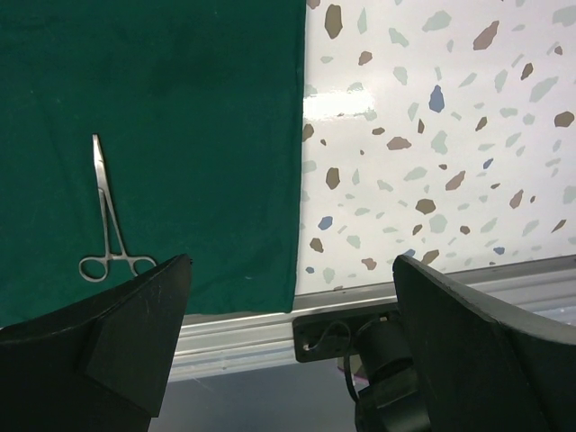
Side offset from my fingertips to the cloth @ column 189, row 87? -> 73 millimetres left to line up with the cloth @ column 189, row 87.
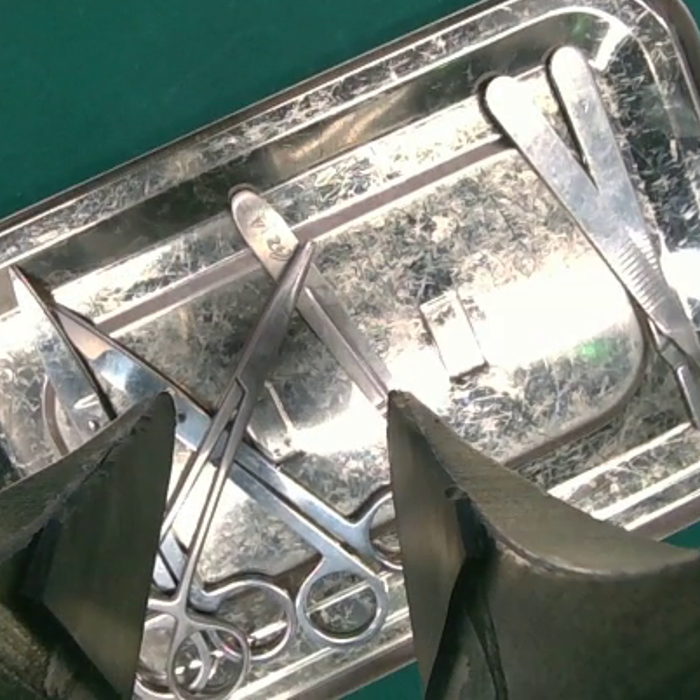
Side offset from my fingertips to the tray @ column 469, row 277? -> 51 millimetres right to line up with the tray @ column 469, row 277.
